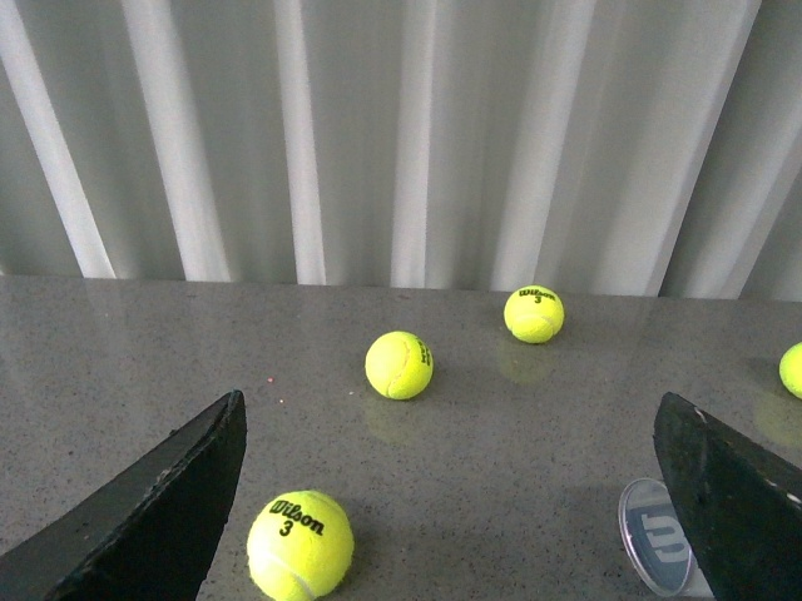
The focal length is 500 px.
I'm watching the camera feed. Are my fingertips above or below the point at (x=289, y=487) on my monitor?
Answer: above
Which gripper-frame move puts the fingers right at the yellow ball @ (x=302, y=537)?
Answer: left 6.9 centimetres; down 20.5 centimetres; forward 11.6 centimetres
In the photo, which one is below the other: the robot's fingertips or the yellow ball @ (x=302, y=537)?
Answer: the yellow ball @ (x=302, y=537)
